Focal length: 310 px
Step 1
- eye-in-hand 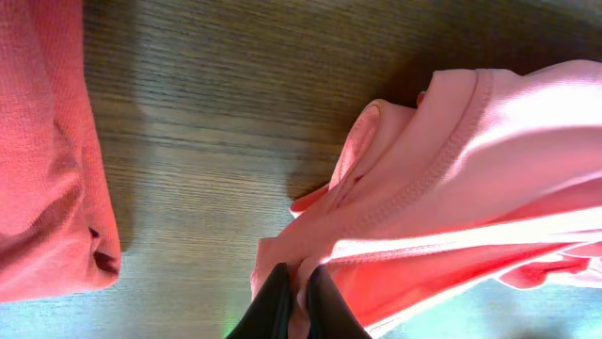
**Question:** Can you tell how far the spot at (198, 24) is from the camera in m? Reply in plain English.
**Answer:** Seen from the camera, the spot at (198, 24) lies at a depth of 0.101m.

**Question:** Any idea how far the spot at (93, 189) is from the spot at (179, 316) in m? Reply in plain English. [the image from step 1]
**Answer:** The distance separating the spot at (93, 189) and the spot at (179, 316) is roughly 0.149m.

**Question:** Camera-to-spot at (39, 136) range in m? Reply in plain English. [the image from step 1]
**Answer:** The scene depth at the spot at (39, 136) is 0.091m.

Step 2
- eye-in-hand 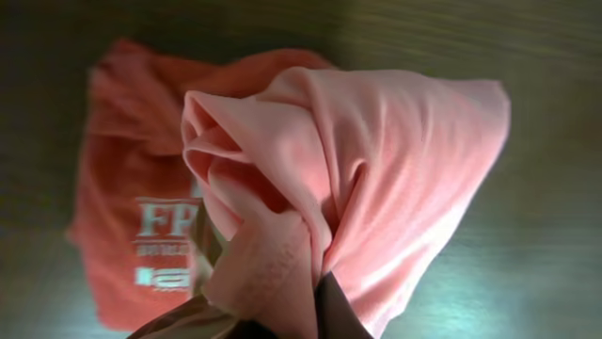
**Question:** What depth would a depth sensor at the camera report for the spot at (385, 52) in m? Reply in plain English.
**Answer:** The spot at (385, 52) sits 0.246m from the camera.

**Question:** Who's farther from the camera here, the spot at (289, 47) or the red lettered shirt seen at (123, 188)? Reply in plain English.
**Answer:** When the spot at (289, 47) and the red lettered shirt seen at (123, 188) are compared by camera distance, the farther is the spot at (289, 47).

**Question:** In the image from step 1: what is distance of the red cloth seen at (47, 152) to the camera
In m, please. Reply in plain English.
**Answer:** The red cloth seen at (47, 152) has a depth from the camera of 0.095m.

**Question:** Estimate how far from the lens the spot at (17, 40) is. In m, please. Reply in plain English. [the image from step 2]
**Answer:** The range from the camera to the spot at (17, 40) is 0.227m.

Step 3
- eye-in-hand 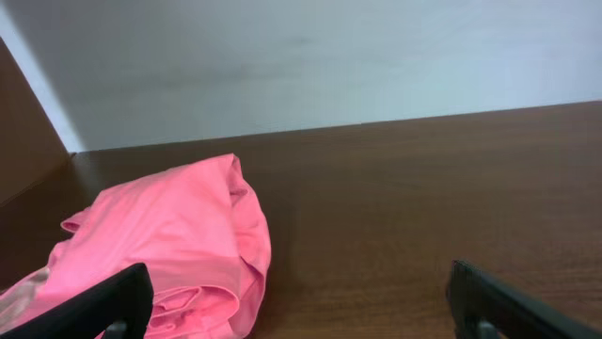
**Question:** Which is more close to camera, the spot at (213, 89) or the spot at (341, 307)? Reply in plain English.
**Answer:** Checking the spot at (213, 89) against the spot at (341, 307), the one with less depth is the spot at (341, 307).

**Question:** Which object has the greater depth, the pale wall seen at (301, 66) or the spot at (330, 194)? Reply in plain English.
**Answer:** Of the pair the pale wall seen at (301, 66) and the spot at (330, 194), the one farther out is the pale wall seen at (301, 66).

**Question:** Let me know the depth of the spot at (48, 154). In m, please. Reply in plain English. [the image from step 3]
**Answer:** The photo places the spot at (48, 154) at a depth of 0.606m.

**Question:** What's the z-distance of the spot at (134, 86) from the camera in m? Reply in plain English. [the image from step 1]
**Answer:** The z-distance from the camera to the spot at (134, 86) is 0.112m.

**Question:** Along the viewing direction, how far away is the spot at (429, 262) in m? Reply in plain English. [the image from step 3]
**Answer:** The spot at (429, 262) appears at a camera distance of 0.302m.

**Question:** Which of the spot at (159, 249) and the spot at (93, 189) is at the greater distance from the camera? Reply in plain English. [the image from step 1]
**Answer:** Comparing how far the spot at (159, 249) and the spot at (93, 189) are from the camera, the farther is the spot at (159, 249).

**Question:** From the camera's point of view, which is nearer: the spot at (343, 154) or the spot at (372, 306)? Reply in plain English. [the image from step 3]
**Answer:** Checking the spot at (343, 154) against the spot at (372, 306), the one with less depth is the spot at (372, 306).

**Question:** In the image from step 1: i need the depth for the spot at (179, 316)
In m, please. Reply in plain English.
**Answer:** From where the picture was taken, the spot at (179, 316) is about 0.235m away.

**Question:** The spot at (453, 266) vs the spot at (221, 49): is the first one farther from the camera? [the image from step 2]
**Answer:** yes

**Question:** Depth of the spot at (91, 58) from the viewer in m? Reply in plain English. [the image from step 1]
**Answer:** The spot at (91, 58) has a depth from the camera of 0.104m.

